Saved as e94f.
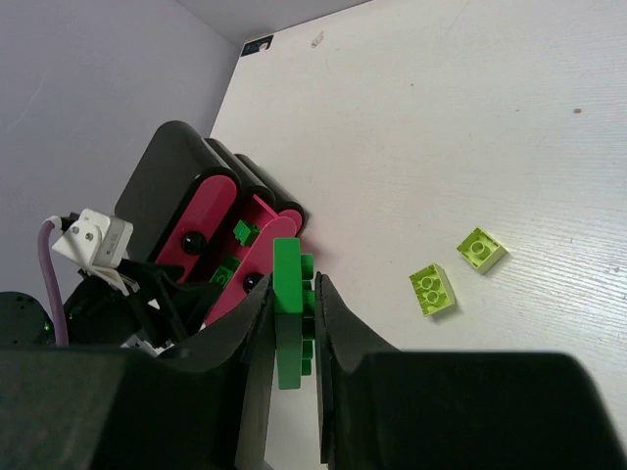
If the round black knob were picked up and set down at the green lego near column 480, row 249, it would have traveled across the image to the right.
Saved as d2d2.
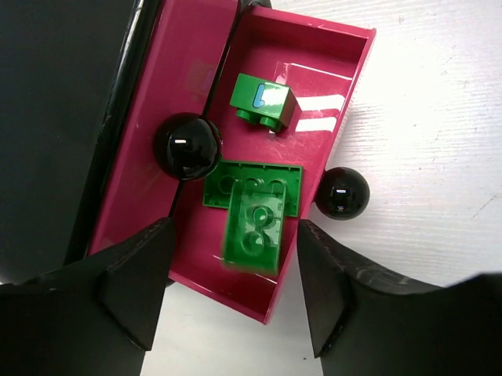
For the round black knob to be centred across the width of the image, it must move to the left.
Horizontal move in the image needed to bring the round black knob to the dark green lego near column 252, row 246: left.
